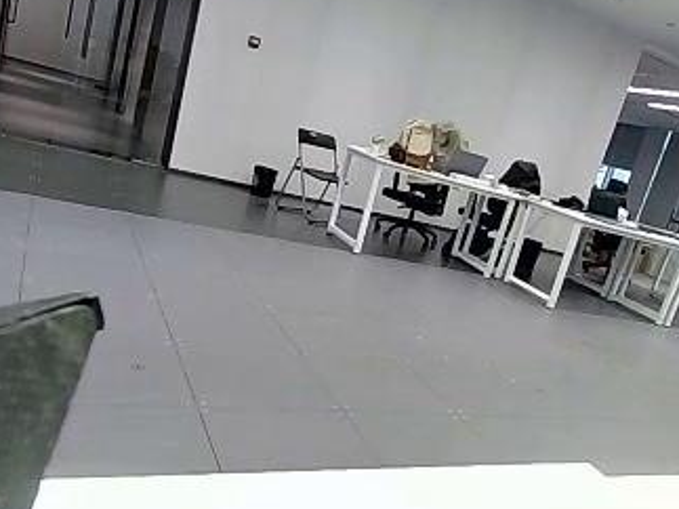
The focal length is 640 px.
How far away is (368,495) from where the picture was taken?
18.74 inches

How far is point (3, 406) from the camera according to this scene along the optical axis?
83 millimetres

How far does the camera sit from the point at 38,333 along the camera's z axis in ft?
0.294

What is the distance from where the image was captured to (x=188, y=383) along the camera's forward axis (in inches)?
71.19
